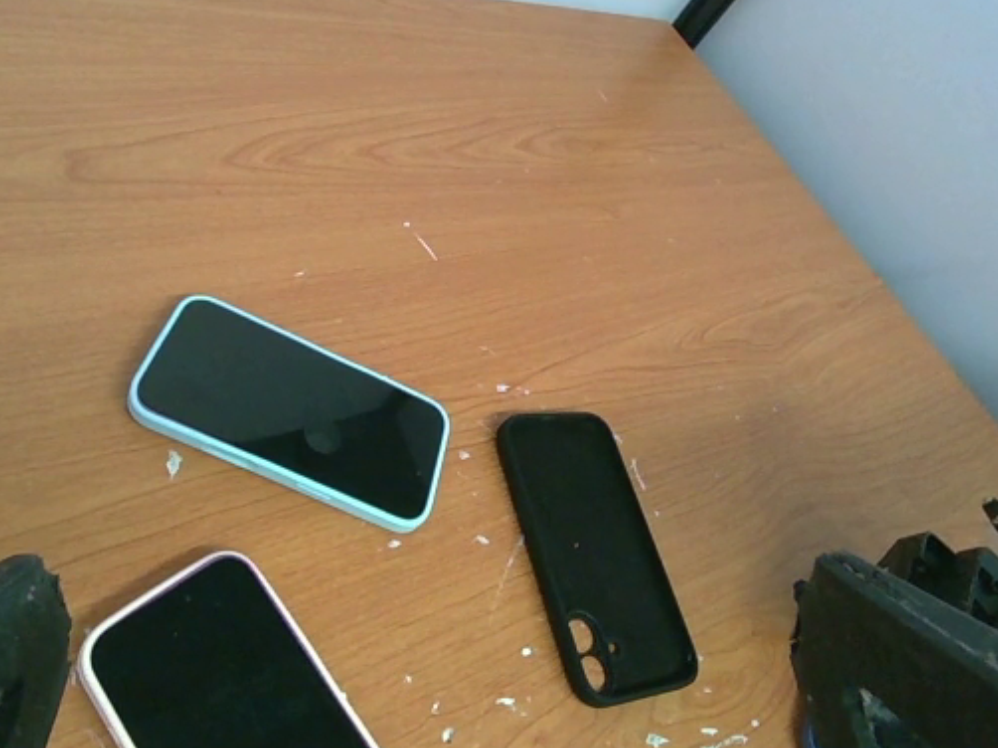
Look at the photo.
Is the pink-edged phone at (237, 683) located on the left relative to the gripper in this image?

yes

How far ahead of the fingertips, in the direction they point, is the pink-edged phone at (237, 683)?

About 137 millimetres, forward only.

